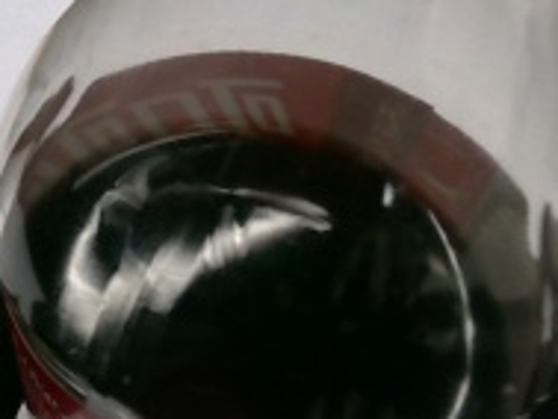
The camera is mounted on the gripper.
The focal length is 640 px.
| pixel (317, 210) range from camera | 69 mm |
| the bottle at (281, 287) observed depth | 66 mm |
| estimated 3D distance, pixel (13, 399) to the bottle at (281, 287) | 48 mm |
| deeper of pixel (146, 405) and pixel (13, 399) | Pixel (13, 399) |
